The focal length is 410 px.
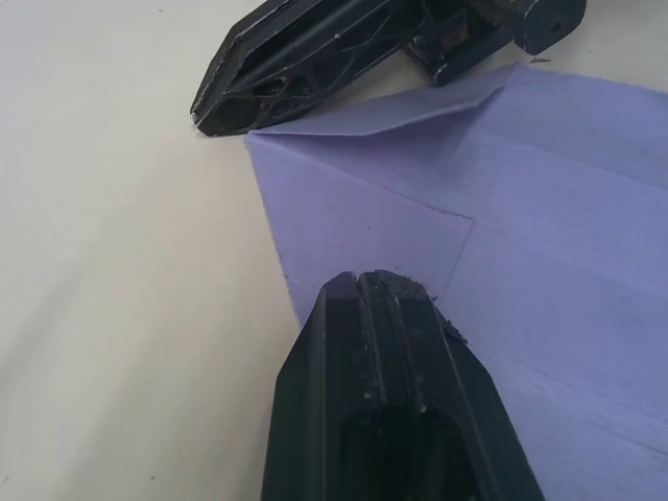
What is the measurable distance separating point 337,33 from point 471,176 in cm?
5.0

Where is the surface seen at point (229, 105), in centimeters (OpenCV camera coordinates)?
(-2.9, -4.0, 11.3)

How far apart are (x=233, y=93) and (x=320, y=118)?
0.086ft

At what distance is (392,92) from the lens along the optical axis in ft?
0.431

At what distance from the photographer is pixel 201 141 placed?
4.94 inches

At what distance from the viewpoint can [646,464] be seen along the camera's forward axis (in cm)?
7.4

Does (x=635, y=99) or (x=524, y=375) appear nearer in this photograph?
(x=524, y=375)

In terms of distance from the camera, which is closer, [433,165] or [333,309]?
[333,309]

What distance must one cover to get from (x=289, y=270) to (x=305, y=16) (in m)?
0.063

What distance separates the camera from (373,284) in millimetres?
78

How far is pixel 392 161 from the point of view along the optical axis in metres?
0.111

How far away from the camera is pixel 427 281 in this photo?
0.324 ft

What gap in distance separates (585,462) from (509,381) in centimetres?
1.8

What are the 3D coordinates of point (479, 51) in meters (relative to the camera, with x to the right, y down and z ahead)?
(0.041, -0.057, 0.117)

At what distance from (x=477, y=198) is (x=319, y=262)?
4.4cm

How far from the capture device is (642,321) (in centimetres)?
8.6

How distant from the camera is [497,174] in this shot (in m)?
0.109

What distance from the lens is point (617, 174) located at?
4.16 inches

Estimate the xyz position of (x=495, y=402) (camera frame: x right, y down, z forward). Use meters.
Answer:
(0.024, 0.023, 0.060)

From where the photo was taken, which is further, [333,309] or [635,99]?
[635,99]

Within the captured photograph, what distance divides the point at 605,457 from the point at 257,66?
0.380 feet
